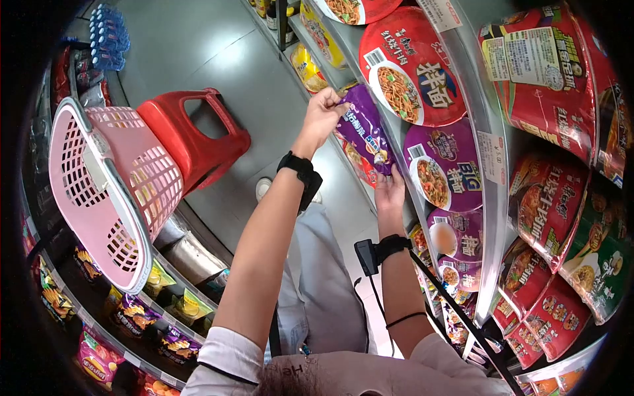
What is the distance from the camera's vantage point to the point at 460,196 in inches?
12.70

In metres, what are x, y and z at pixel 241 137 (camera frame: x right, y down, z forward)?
(-0.377, -0.242, 0.790)

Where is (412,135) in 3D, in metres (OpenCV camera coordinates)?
(0.148, -0.105, 0.331)

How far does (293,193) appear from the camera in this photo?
26.9 centimetres

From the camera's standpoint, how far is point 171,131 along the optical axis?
0.382 meters

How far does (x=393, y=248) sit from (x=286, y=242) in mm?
214

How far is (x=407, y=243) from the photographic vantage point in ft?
1.187

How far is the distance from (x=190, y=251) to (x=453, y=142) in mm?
1035

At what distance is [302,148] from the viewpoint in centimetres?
29.2

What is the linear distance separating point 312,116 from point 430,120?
0.188 m

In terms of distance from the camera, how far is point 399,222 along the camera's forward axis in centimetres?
38.4

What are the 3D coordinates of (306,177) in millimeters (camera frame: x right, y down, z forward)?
(-35, -25, 306)

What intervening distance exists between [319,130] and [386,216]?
21.3 cm

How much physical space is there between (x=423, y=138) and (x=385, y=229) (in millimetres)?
188

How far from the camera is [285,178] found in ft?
0.873

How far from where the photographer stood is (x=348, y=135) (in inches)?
15.71

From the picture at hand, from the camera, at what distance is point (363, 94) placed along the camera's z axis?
0.327 meters
